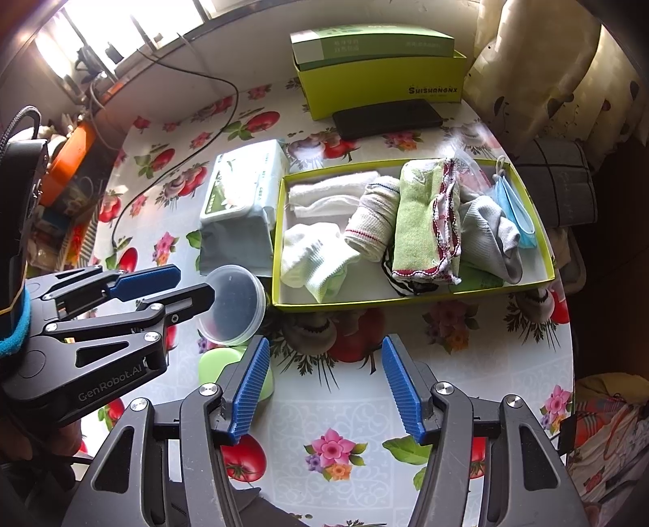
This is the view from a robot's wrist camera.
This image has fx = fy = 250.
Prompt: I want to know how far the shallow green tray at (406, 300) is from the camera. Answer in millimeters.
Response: 200 mm or so.

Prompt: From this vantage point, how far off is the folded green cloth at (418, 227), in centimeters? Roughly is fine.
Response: The folded green cloth at (418, 227) sits about 19 cm away.

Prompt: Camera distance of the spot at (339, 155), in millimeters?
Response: Roughly 312 mm from the viewpoint.

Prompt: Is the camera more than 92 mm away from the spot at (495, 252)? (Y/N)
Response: Y

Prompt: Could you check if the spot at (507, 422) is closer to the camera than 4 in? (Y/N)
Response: Y

